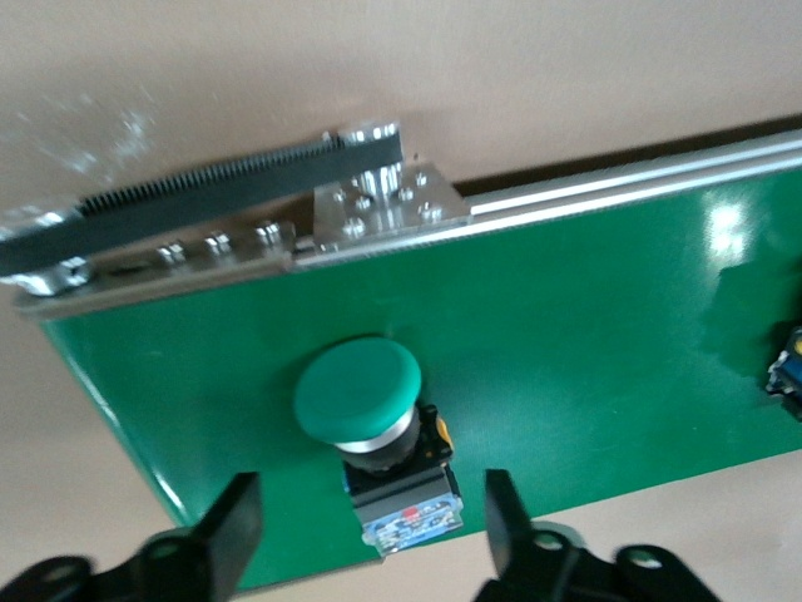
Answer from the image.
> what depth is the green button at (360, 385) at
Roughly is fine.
From the viewpoint of this photo, the green button at (360, 385) is 160 millimeters away.
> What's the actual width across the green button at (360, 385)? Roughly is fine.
A gripper closing on the green button at (360, 385) needs an opening of about 42 millimeters.
